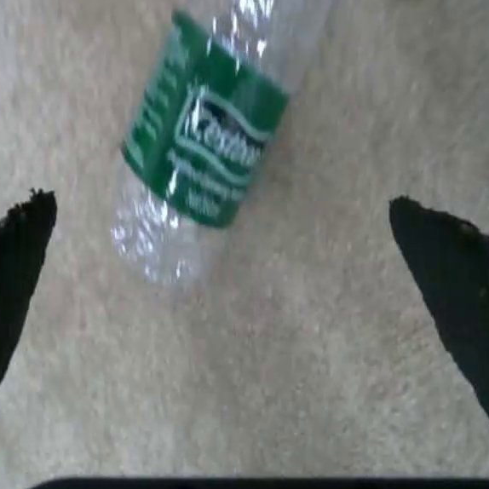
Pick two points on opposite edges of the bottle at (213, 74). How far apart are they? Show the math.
Physical size ≈ 5.7 cm
Opposite edges: (162, 51), (285, 106)
Size in pixels = √((285 - 162)² + (106 - 51)²) = 135 px
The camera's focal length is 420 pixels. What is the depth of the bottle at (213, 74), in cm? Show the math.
Distance = focal length × physical size / size in pixels = 420 × 5.7 / 135 = 17.7 cm
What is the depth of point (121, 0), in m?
0.247
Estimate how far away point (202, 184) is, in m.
0.183
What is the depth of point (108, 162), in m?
0.267
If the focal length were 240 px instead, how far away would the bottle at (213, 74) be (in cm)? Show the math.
Distance = focal length × physical size / size in pixels = 240 × 5.7 / 135 = 10.1 cm
